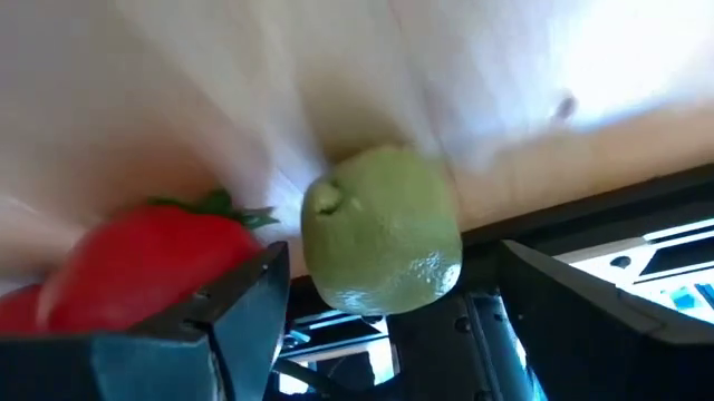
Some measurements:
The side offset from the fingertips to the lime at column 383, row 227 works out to 0.4 cm to the left.
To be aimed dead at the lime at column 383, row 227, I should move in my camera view up.
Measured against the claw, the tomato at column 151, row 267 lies left.
